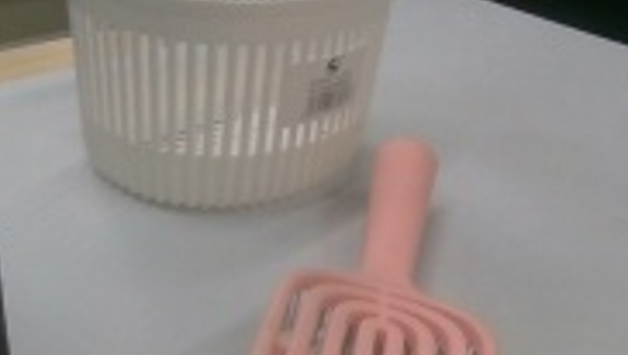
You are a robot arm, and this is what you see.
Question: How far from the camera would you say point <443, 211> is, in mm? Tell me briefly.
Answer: Roughly 370mm.

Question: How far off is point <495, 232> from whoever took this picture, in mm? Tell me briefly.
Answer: Approximately 359mm.

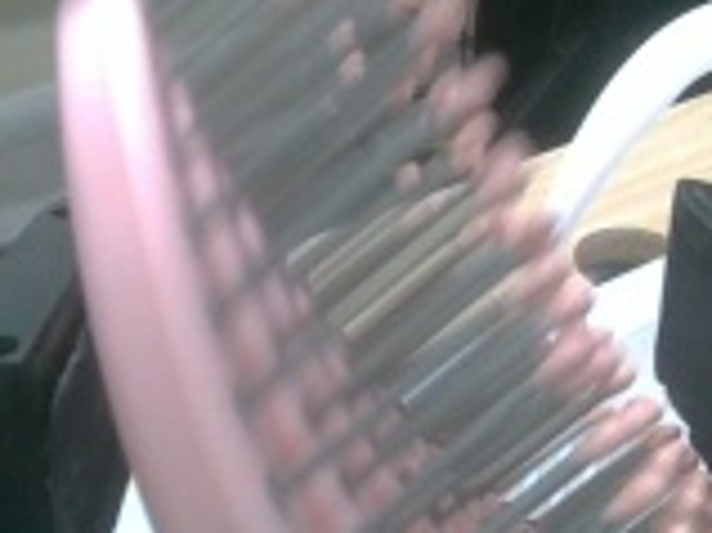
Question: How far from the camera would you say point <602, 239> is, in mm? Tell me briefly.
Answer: Roughly 407mm.

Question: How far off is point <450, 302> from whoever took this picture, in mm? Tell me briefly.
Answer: Approximately 75mm.

